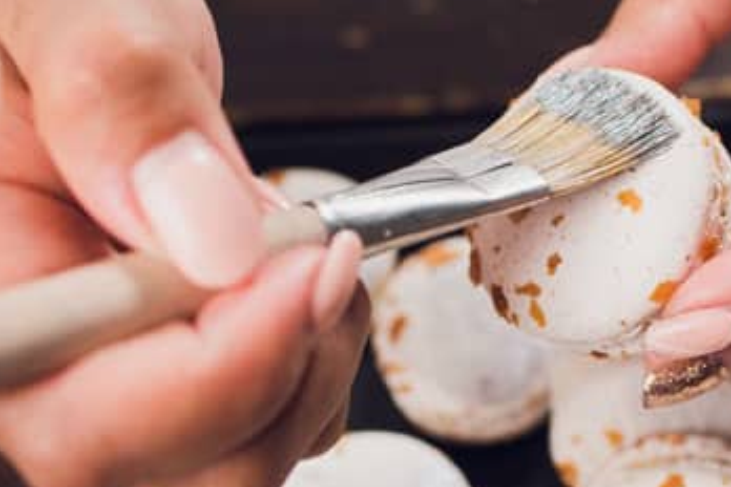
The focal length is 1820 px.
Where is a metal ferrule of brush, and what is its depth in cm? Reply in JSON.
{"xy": [431, 198], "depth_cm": 27.0}
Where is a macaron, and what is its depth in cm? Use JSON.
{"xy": [614, 240], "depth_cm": 29.3}
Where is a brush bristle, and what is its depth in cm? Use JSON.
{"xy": [582, 129], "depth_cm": 29.3}
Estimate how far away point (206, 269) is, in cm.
24.8
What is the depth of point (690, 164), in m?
0.29
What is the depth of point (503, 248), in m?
0.31
